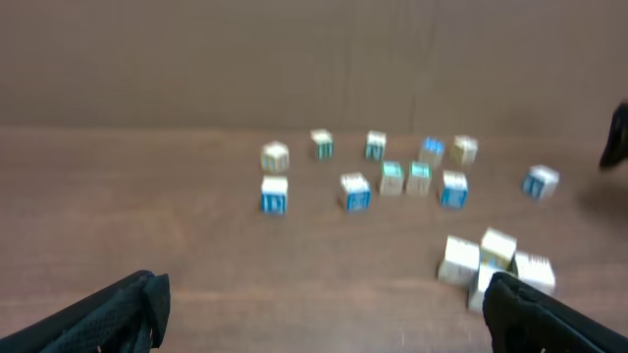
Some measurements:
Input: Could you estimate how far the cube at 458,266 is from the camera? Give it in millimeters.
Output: 302 mm
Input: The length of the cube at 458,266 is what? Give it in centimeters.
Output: 4.5 cm
